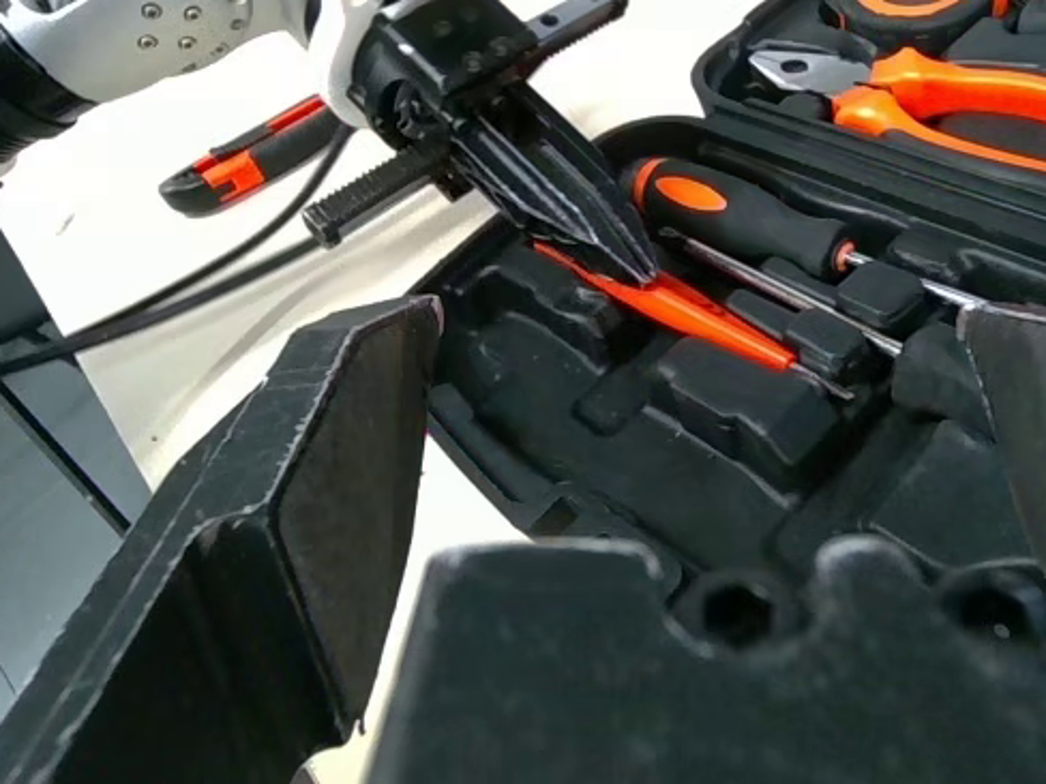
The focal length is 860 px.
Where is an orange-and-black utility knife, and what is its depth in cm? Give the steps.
Position in the image: (266, 153)
Endpoints: (239, 137), (264, 184)
Apparent size = √((264 − 239)² + (184 − 137)²) = 53 px
Physical size ≈ 2.6 cm
Distance = focal length × physical size / apparent size = 860 × 2.6 / 53 = 42.2 cm
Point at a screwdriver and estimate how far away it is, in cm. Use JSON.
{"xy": [710, 206], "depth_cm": 26.5}
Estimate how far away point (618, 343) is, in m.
0.252
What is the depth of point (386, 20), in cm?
23.7
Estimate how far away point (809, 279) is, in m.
0.242
